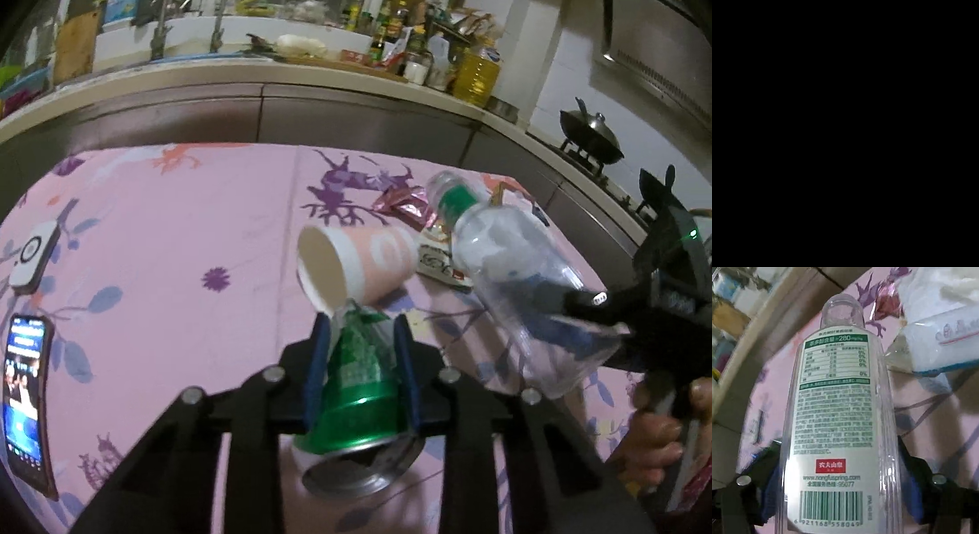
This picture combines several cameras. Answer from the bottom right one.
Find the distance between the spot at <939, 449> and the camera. about 163 millimeters
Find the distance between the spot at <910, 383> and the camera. about 211 millimeters
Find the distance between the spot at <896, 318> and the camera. about 260 millimeters
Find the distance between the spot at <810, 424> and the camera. about 94 millimeters
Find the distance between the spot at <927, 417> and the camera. about 183 millimeters
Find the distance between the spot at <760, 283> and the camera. about 831 millimeters
